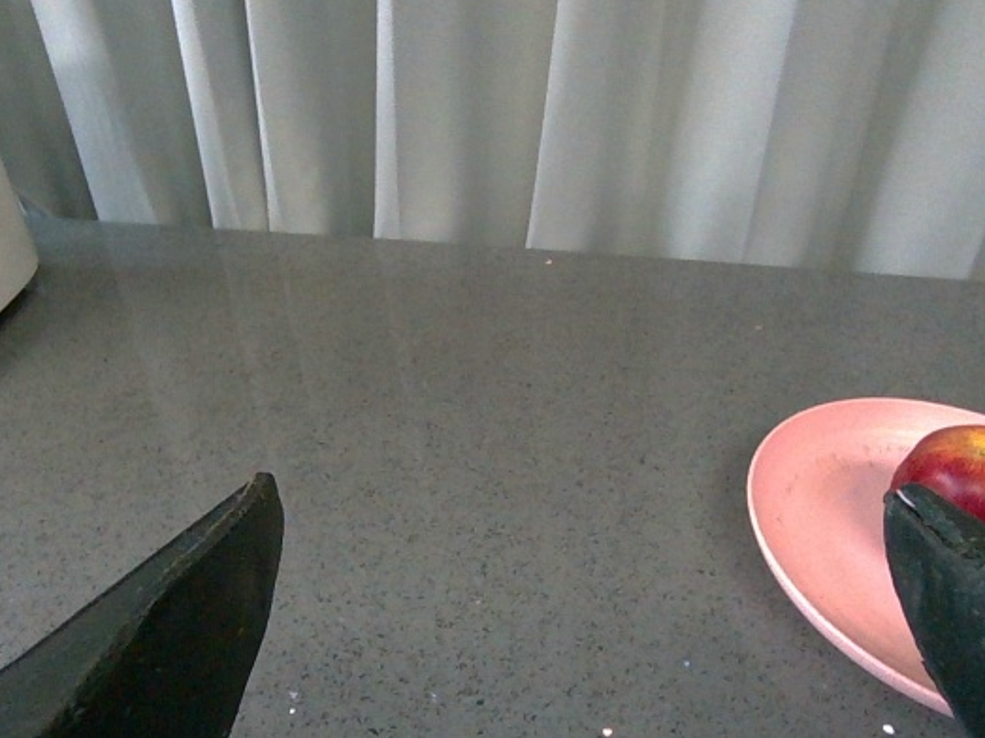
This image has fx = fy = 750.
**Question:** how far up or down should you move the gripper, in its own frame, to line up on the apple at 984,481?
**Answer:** Move 16.8 cm down.

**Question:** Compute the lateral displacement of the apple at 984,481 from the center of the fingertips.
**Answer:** 22.3 cm right, roughly.

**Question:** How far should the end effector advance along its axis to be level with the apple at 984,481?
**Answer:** Approximately 20.4 cm.

